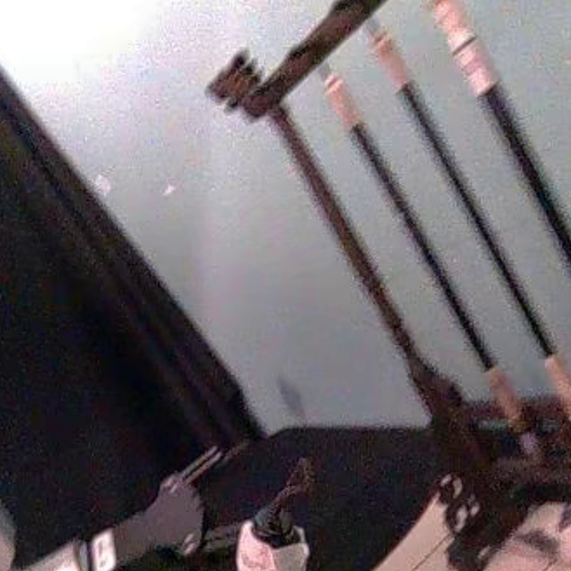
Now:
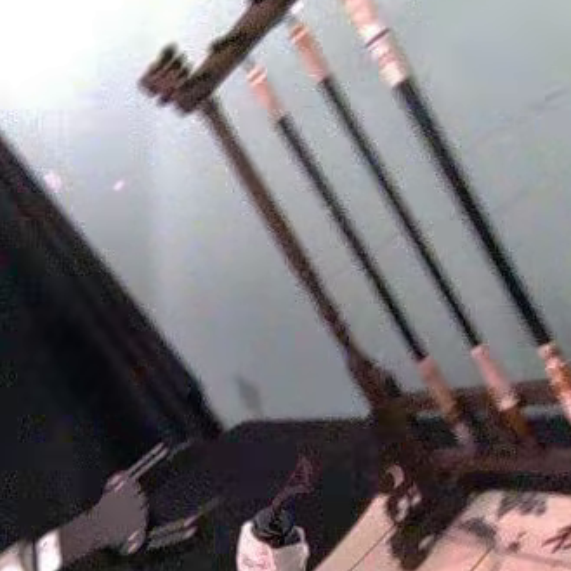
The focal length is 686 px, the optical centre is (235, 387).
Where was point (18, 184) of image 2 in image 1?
[67, 188]
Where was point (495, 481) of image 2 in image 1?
[560, 494]
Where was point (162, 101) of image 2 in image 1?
[229, 107]
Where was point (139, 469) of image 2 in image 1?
[193, 472]
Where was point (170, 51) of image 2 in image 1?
[242, 57]
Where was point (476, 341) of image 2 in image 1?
[549, 350]
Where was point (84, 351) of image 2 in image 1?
[128, 353]
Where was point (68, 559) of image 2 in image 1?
[123, 559]
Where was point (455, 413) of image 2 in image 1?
[521, 424]
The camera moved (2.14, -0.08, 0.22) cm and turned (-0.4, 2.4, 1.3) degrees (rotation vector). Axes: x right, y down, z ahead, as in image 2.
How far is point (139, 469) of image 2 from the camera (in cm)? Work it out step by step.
Same point in image 1: (193, 472)
Lens distortion: small
With the camera's turn undone = (193, 472) rotated by (0.4, -2.4, -1.3) degrees = (166, 469)
Parallax in x = 166 - 139 = 27 px
Pixels from centre = 166 - 235 = -69 px
Depth = (focal length × move right - pixels from centre × move ahead) / parallax = (686 × 2.14 - (-69) × 0.22) / 27 = (1468.04 - (-15.18)) / 27 = 1483.22 / 27 = 54.9 cm
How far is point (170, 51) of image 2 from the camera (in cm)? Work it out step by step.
Same point in image 1: (242, 57)
Lens distortion: small
With the camera's turn undone = (242, 57) rotated by (0.4, -2.4, -1.3) degrees = (206, 51)
Parallax in x = 206 - 170 = 36 px
Pixels from centre = 206 - 235 = -29 px
Depth = (focal length × move right - pixels from centre × move ahead) / parallax = (686 × 2.14 - (-29) × 0.22) / 36 = (1468.04 - (-6.38)) / 36 = 1474.42 / 36 = 41.0 cm
